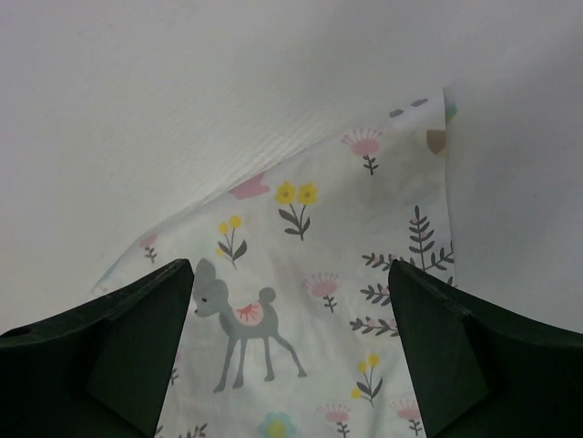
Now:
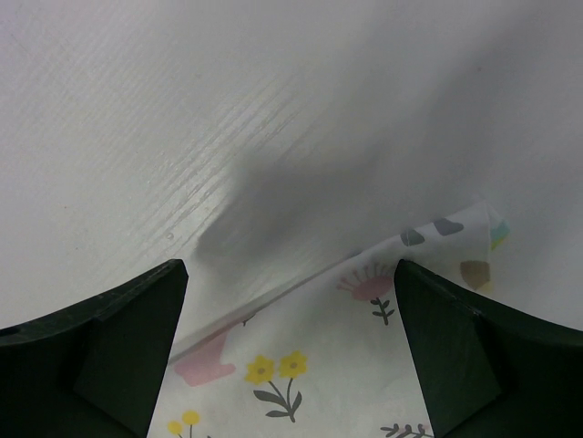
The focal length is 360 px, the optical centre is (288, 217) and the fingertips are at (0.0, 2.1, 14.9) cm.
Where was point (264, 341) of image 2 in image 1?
[290, 173]
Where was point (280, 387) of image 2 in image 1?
[296, 210]
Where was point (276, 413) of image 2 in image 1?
[291, 231]
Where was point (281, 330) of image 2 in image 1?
[301, 166]
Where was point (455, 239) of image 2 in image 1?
[422, 114]
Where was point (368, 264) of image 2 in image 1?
[363, 128]
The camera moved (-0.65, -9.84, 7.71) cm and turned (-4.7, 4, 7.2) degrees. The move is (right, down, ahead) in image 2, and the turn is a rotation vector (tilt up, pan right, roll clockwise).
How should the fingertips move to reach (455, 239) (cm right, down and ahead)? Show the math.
In image 1: (422, 114)
Lens distortion: small
Without the rotation = (422, 114) rotated by (4.7, -4, -7.2) degrees = (382, 69)
Shift in y = 69 − 239 = -170 px
Pixels from centre = 69 − 217 = -148 px
Depth = (focal length × move down − pixels from centre × move ahead) ÷ shift = (360 × (-9.84) − (-148) × 7.71) ÷ (-170) = (-3542.4 − (-1141.08)) ÷ (-170) = -2401.32 ÷ (-170) = 14.1 cm
Right of the camera = (x − centre x) × depth ÷ focal length = (455 − 288) × 14.1 ÷ 360 = 6.5 cm
Down from the camera = (y − centre y) × depth ÷ focal length = (239 − 217) × 14.1 ÷ 360 = 0.9 cm
From the fingertips = (right, down, depth) − fingertips = (6.5, 0.9, 14.1) − (0.0, 2.1, 14.9) = (6.5, -1.2, -0.8) cm
Between the fingers? no
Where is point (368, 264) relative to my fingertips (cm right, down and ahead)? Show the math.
In image 1: (363, 128)
Lens distortion: small
Without the rotation = (363, 128) rotated by (4.7, -4, -7.2) degrees = (325, 90)
Shift in y = 90 − 264 = -174 px
Pixels from centre = 90 − 217 = -127 px
Depth = (focal length × move down − pixels from centre × move ahead) ÷ shift = (360 × (-9.84) − (-127) × 7.71) ÷ (-174) = (-3542.4 − (-979.17)) ÷ (-174) = -2563.23 ÷ (-174) = 14.7 cm
Right of the camera = (x − centre x) × depth ÷ focal length = (368 − 288) × 14.7 ÷ 360 = 3.3 cm
Down from the camera = (y − centre y) × depth ÷ focal length = (264 − 217) × 14.7 ÷ 360 = 1.9 cm
From the fingertips = (right, down, depth) − fingertips = (3.3, 1.9, 14.7) − (0.0, 2.1, 14.9) = (3.3, -0.2, -0.2) cm
Between the fingers? maybe
